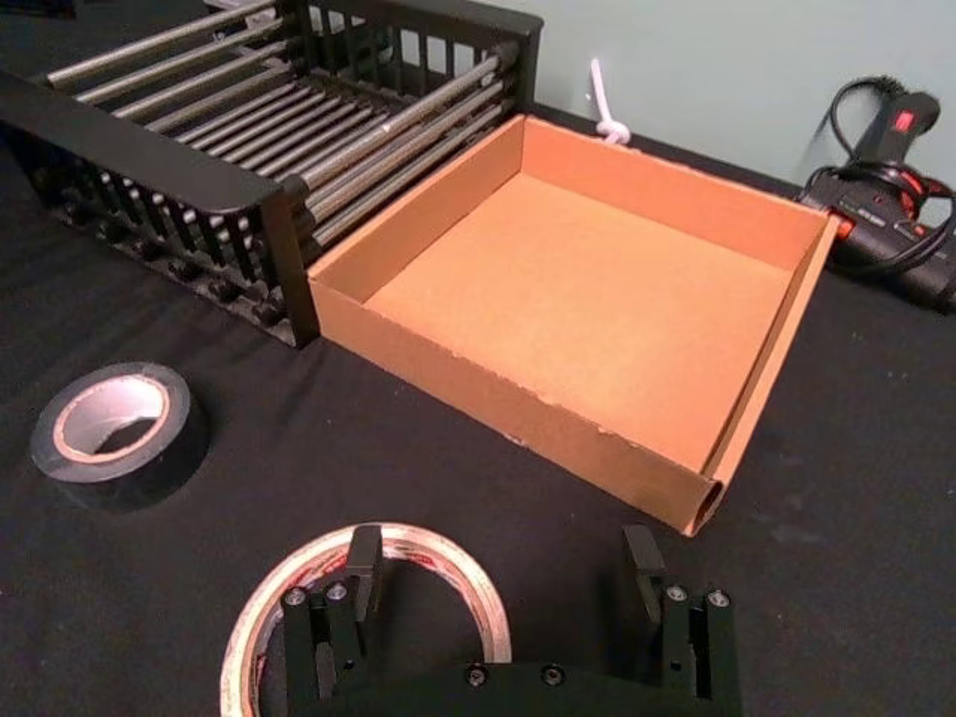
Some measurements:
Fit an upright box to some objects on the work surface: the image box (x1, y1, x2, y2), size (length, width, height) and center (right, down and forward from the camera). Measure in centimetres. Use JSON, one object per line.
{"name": "black tape roll", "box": [31, 363, 208, 511], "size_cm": [6.0, 5.6, 2.5], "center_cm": [-14.4, 3.3, 24.0]}
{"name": "brown cardboard box", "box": [309, 117, 835, 535], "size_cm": [20.4, 19.9, 3.8], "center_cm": [5.6, -4.3, 30.6]}

